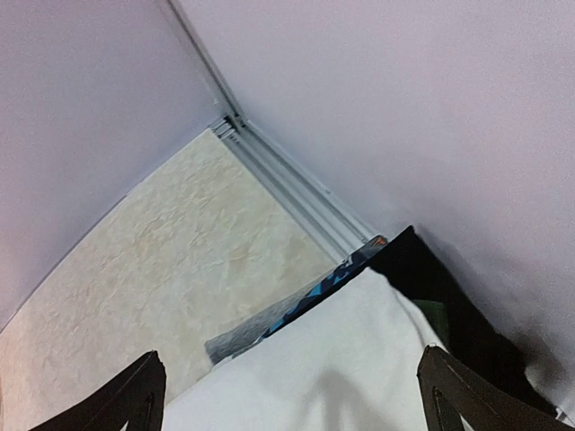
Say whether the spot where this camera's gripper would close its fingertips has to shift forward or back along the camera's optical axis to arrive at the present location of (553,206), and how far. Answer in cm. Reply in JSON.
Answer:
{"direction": "forward", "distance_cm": 2.5}

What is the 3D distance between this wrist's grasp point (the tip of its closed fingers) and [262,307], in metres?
0.291

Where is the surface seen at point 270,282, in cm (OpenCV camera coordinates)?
(-2.3, 8.8, 38.8)

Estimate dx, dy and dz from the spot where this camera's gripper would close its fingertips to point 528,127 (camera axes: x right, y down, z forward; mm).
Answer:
(109, -93, 14)

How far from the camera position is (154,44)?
44.7 centimetres

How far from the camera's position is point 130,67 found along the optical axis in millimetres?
449

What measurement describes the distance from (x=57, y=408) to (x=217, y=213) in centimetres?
49.6

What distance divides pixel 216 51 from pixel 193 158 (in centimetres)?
21.0

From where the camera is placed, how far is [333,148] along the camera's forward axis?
0.335 metres

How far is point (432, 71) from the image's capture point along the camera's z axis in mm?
138

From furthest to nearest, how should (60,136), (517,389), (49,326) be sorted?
(49,326)
(60,136)
(517,389)

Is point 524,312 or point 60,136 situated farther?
point 60,136

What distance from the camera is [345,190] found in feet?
1.313

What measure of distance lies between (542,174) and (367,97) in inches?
5.28

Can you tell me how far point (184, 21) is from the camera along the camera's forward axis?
428mm

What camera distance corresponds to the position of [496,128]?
0.126 metres

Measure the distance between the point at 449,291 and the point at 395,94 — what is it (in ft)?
0.590

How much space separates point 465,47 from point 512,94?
0.098 feet

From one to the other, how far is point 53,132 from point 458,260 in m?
0.636

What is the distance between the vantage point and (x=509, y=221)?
0.520ft

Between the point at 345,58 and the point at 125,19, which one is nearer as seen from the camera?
the point at 345,58

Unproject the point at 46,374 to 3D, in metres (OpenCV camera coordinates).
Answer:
(-0.487, 0.322, 0.421)

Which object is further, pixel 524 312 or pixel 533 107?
pixel 524 312

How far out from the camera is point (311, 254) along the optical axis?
1.277ft

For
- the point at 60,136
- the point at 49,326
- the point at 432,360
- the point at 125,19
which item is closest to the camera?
the point at 432,360

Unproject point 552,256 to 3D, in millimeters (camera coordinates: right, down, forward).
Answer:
(159, 25, 137)

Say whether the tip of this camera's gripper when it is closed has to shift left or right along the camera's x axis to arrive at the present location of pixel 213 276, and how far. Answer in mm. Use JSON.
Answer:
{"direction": "left", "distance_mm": 108}
